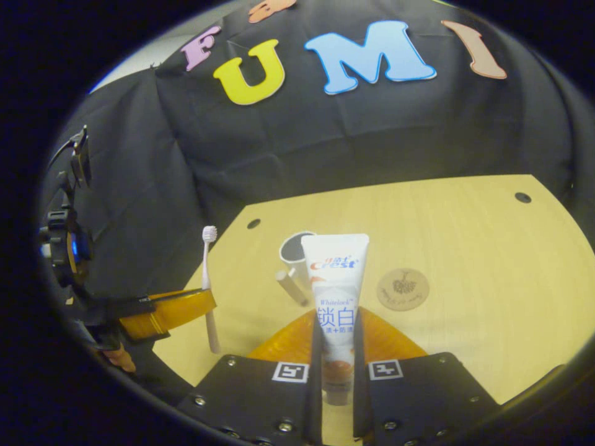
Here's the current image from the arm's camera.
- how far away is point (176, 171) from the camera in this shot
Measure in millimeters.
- 840 millimeters, roughly.
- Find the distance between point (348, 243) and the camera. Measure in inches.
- Around 4.4 inches.
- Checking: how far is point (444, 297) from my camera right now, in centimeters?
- It's roughly 23.0 centimeters from the lens.
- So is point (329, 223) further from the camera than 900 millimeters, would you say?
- no
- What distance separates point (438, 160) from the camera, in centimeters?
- It's roughly 50.7 centimeters from the lens.
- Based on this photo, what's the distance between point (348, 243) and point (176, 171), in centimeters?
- Approximately 102.1 centimeters.
